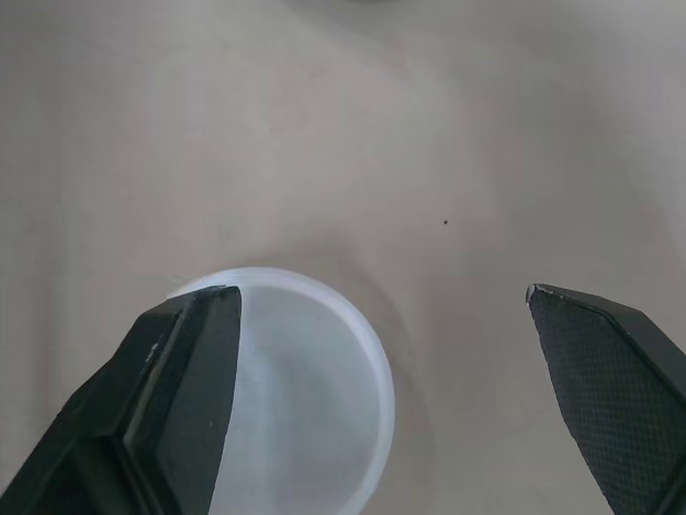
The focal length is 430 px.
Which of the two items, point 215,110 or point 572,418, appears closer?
point 572,418

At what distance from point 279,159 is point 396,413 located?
85 mm

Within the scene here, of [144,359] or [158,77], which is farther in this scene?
[158,77]

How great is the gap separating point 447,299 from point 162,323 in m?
0.08

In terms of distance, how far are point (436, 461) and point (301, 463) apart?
3.3 cm

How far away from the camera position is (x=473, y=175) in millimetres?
140

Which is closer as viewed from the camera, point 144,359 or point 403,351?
point 144,359

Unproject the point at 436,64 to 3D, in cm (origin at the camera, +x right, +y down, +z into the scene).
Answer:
(3.4, -6.9, 15.5)

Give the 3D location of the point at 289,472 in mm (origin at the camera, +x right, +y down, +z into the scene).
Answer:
(-13, 52, 104)

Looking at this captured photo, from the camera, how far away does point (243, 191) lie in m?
0.14

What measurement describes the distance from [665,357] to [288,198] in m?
0.10

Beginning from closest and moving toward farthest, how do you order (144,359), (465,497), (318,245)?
1. (144,359)
2. (465,497)
3. (318,245)

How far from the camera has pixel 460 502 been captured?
10.1 centimetres

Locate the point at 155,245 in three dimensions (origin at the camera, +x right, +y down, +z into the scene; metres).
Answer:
(-0.055, -0.004, 0.127)

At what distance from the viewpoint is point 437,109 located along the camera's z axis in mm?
149

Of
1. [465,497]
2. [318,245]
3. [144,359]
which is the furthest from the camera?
[318,245]

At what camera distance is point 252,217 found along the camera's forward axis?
0.13 metres

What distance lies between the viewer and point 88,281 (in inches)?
4.84

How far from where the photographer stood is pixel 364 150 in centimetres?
14.3

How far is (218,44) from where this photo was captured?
15.8cm

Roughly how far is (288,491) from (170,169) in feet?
0.33

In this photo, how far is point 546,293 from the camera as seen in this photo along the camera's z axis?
94 millimetres

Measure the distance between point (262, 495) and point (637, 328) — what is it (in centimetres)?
8.6
